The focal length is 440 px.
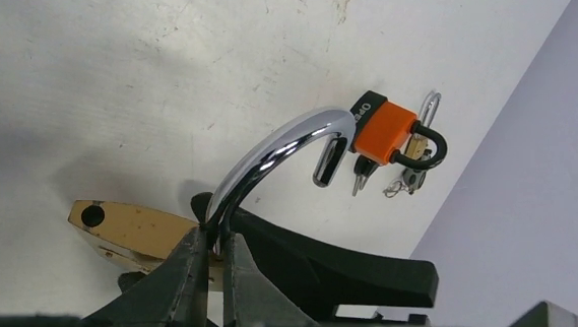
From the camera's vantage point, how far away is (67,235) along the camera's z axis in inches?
7.12

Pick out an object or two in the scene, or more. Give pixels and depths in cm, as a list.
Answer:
- orange block (385,133): 32.5 cm

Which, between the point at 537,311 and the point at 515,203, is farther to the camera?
the point at 515,203

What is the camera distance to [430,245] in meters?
0.84

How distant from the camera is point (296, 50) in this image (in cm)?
24.8

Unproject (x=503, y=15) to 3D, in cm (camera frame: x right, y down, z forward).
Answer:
(22.9, -15.9, 51.5)

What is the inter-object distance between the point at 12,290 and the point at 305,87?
19.2cm

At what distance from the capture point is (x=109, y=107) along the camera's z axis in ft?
0.55

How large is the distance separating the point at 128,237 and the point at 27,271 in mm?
54

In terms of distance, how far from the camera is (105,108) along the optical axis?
16.7cm

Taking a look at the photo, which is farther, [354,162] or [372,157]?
[354,162]

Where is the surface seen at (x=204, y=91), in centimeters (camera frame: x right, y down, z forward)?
(-4.0, -3.4, 20.7)

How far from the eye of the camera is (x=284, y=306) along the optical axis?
8.4cm

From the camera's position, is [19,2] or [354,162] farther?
[354,162]

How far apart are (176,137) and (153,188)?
28 millimetres

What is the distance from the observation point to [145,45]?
0.555 ft

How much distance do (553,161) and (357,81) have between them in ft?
1.94

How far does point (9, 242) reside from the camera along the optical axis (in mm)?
159
